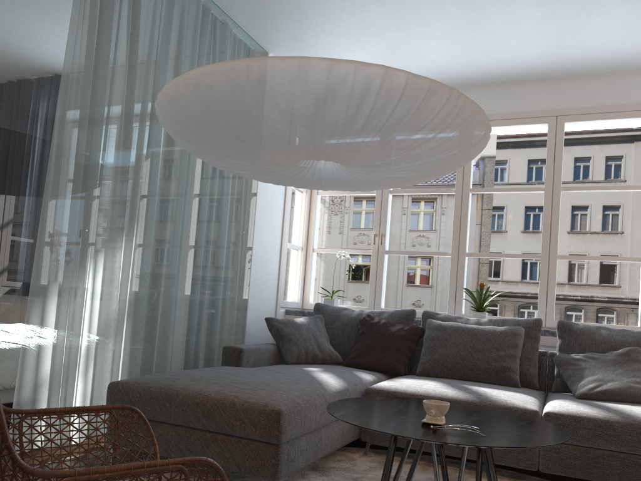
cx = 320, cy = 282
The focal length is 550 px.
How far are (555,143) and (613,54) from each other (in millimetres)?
706

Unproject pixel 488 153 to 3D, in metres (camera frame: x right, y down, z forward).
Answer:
(17.70, -13.58, 58.28)

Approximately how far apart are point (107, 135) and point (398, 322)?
231 centimetres

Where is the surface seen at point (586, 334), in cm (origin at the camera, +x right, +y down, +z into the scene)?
(171, 34, 355)

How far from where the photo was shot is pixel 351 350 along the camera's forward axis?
4.05 m

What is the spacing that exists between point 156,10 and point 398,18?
1.55m

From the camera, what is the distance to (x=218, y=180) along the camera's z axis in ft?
12.4

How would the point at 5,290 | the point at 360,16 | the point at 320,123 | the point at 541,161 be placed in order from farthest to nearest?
the point at 541,161 → the point at 360,16 → the point at 5,290 → the point at 320,123

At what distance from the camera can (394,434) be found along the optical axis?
1.66 m

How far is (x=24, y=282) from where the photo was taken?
2467 millimetres

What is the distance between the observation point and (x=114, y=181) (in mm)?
2924

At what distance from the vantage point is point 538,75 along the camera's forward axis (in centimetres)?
434

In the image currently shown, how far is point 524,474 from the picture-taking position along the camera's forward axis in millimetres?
3053

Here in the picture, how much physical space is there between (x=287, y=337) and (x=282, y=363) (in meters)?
0.22

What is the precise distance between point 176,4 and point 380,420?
9.10 ft

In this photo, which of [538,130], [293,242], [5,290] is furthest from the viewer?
[293,242]

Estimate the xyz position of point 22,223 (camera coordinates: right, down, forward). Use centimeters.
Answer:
(-132, -26, 244)

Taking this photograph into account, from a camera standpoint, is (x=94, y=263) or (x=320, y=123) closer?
(x=320, y=123)

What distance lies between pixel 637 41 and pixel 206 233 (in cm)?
317

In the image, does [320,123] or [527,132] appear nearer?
[320,123]

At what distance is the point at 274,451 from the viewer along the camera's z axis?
2319mm

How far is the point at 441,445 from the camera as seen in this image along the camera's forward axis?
184cm

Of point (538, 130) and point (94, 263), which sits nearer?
point (94, 263)
